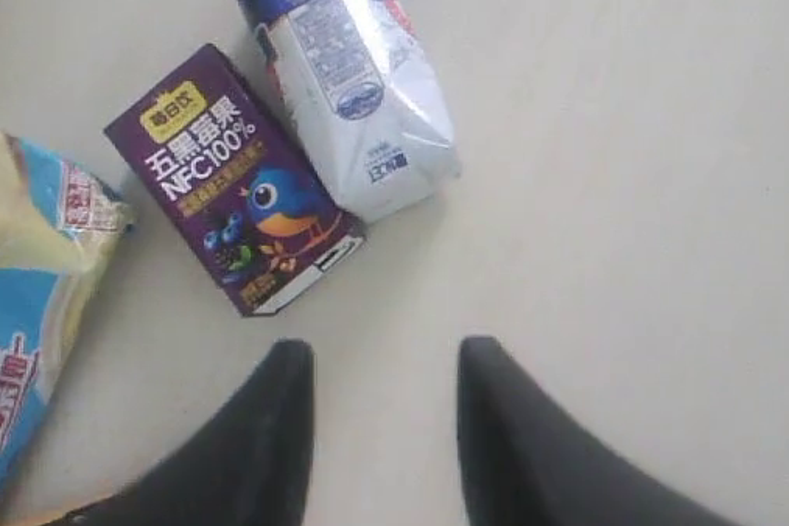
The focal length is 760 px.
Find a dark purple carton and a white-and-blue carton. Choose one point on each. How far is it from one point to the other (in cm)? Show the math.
Dark purple carton: pixel (232, 178), depth ~ 26.1 cm
White-and-blue carton: pixel (340, 53), depth ~ 24.1 cm
Offset across the image ~ 5.3 cm
Depth offset = 26.1 - 24.1 = 2.0 cm
Distance = sqrt(offset across the image**2 + depth offset**2) = sqrt(5.3**2 + 2.0**2) = 5.7 cm
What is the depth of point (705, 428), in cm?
26.3
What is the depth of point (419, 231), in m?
0.285
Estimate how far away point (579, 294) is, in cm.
27.4
